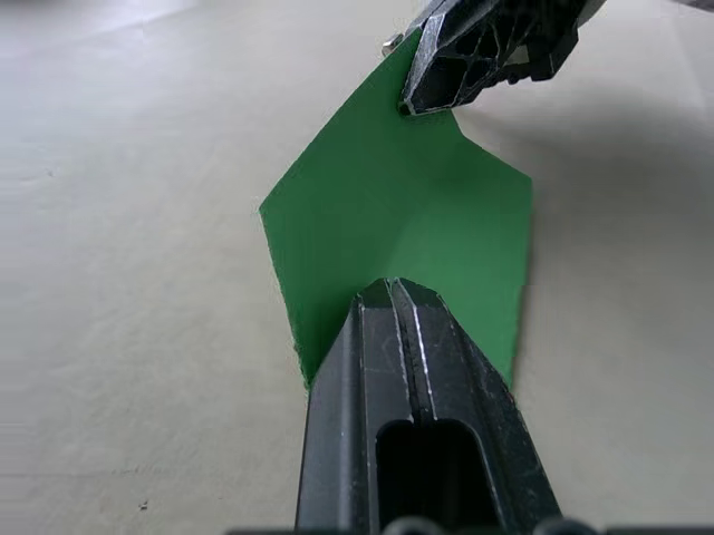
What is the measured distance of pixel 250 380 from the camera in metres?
0.094

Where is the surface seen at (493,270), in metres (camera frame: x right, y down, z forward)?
(0.038, 0.001, 0.124)

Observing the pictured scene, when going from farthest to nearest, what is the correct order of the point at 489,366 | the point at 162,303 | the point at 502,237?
the point at 502,237
the point at 162,303
the point at 489,366

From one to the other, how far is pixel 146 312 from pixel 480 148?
118 millimetres

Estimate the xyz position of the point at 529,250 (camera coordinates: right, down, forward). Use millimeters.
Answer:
(57, -5, 145)

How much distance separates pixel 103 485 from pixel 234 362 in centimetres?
3.2

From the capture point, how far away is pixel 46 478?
0.079 m

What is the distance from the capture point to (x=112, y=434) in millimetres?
85

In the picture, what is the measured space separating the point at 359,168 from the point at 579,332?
0.071m

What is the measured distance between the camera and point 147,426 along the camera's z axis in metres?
0.086

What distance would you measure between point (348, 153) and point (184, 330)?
59 millimetres

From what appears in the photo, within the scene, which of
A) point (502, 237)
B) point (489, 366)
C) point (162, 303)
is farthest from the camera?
point (502, 237)

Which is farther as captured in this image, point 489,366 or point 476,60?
point 476,60

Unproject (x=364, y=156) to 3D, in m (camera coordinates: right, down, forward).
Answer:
(0.002, -0.029, 0.115)

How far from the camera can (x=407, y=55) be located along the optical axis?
5.05 inches

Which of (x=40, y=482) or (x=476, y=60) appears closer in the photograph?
(x=40, y=482)

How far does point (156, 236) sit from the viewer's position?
0.120m

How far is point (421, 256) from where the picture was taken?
11.9 cm

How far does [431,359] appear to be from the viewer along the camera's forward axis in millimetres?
66

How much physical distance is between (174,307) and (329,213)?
0.043 metres

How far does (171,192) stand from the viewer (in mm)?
135

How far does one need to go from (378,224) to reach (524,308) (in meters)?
0.045

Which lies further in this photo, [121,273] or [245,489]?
[121,273]
